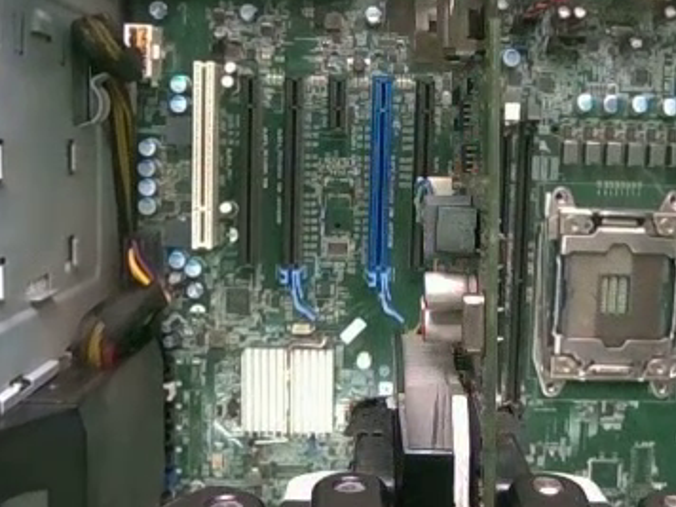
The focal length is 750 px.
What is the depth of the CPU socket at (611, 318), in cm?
36.8
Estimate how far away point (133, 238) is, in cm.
33.7
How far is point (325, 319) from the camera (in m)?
0.36
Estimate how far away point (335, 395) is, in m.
0.36
